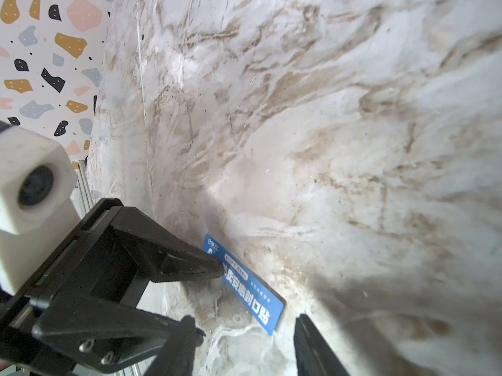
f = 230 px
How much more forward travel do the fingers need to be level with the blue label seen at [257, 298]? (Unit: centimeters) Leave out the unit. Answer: 3
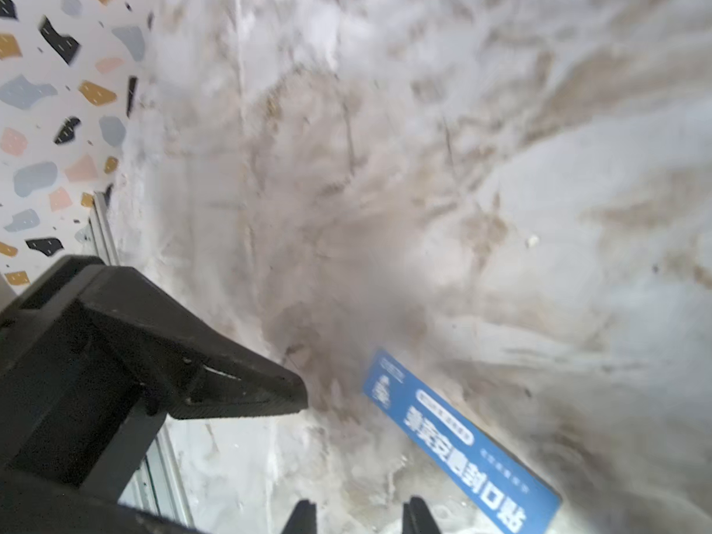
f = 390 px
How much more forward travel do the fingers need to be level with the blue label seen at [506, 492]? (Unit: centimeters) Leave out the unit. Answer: 2
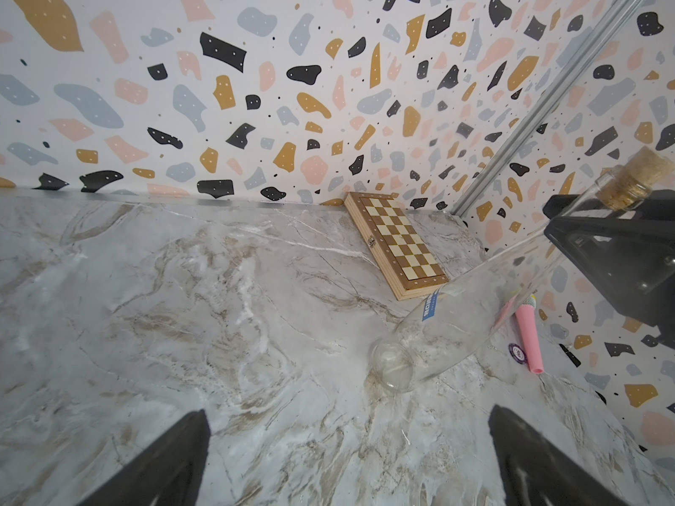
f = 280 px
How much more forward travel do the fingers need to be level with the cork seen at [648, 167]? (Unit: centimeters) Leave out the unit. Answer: 12
